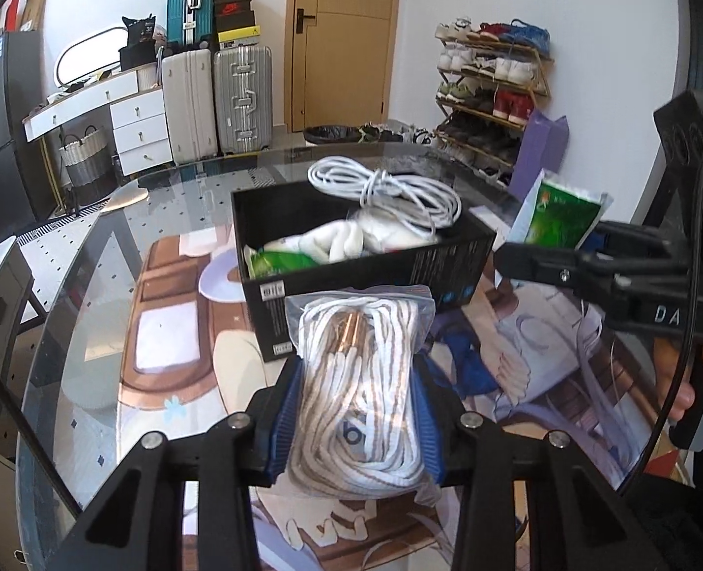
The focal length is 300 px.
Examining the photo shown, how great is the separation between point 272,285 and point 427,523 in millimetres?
155

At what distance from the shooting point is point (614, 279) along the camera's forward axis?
87 mm

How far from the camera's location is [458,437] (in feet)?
0.233

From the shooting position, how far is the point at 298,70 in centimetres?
184.4

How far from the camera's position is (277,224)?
0.255m

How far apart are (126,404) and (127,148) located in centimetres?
185.9

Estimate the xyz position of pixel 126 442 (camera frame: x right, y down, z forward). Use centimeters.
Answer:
(-14.6, 10.1, 13.4)

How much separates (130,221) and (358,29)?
2.431 metres

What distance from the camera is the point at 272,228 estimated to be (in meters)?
0.255

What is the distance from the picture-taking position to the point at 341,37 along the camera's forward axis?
5.806 ft

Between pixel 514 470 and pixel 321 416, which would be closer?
pixel 514 470

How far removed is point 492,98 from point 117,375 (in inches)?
72.21

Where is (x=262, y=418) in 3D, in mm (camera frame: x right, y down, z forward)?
(-25, 37, 77)

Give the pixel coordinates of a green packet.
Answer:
(280, 263)

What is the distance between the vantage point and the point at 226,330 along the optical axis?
0.213 metres

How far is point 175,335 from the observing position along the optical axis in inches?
8.03

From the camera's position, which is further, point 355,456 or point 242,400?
point 242,400
